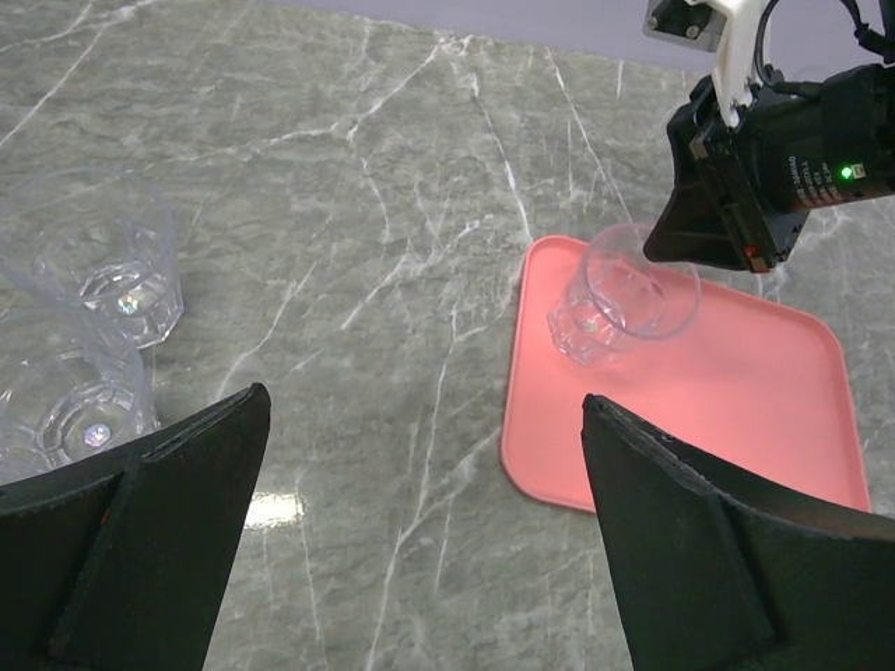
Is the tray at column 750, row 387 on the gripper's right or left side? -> The tray at column 750, row 387? right.
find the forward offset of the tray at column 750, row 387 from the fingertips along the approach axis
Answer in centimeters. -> Something like 18.2 cm.
